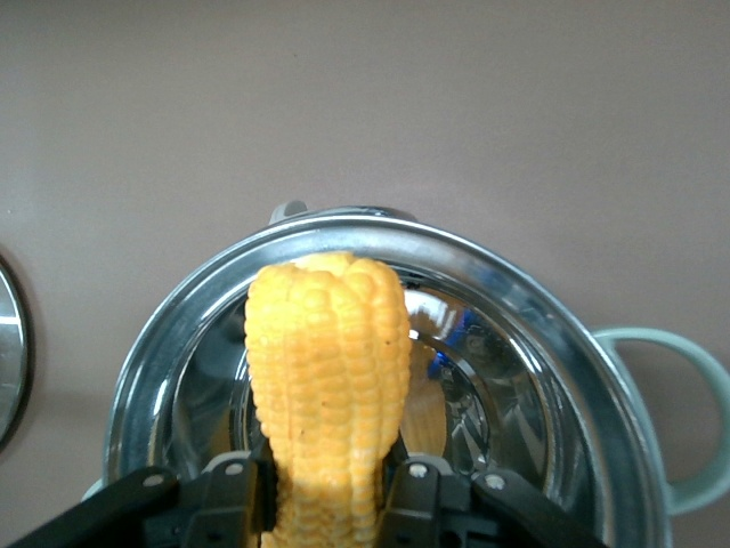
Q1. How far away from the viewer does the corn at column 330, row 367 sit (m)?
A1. It's about 0.115 metres away.

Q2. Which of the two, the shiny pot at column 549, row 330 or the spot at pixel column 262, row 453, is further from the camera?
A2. That's the shiny pot at column 549, row 330.

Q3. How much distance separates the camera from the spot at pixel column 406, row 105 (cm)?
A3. The spot at pixel column 406, row 105 sits about 31.8 centimetres away.

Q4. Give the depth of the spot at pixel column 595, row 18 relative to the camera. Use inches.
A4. Around 11.4 inches.

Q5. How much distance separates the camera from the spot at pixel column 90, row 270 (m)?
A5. I'd say 0.380 metres.

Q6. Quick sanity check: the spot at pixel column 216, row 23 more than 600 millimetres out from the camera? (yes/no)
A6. No

